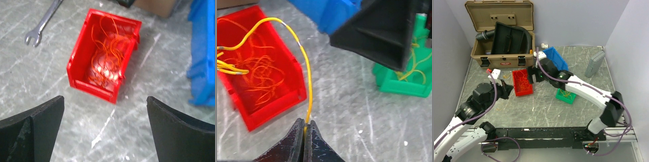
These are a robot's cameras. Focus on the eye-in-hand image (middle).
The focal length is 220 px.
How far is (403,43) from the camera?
0.594ft

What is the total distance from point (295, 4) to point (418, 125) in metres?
0.385

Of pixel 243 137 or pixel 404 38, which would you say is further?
pixel 243 137

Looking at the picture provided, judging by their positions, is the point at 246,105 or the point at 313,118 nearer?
the point at 246,105

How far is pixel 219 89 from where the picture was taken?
388mm

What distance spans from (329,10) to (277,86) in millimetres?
182

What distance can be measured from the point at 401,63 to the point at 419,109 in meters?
0.370

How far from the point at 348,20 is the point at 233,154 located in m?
0.287

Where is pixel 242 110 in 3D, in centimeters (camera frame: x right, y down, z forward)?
(-12.2, 4.5, 32.5)

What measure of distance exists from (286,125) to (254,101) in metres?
0.073

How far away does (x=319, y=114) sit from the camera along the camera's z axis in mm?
431

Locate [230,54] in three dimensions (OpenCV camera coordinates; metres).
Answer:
(-0.175, -0.050, 0.413)

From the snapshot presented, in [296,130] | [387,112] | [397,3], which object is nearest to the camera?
[296,130]

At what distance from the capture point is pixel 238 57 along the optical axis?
1.370 feet

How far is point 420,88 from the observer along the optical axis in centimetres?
48.5

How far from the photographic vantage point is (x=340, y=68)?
19.36 inches

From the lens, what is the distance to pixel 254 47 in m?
0.435

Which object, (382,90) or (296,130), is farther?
(382,90)

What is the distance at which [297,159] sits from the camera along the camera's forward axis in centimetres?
8.0

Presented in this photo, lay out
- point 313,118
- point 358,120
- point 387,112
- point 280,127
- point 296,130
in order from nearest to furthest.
point 296,130
point 280,127
point 313,118
point 358,120
point 387,112

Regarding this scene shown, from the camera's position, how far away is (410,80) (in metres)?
0.524

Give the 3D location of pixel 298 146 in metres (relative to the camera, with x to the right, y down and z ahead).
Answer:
(-0.011, 0.028, 0.094)

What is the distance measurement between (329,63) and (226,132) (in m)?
0.247
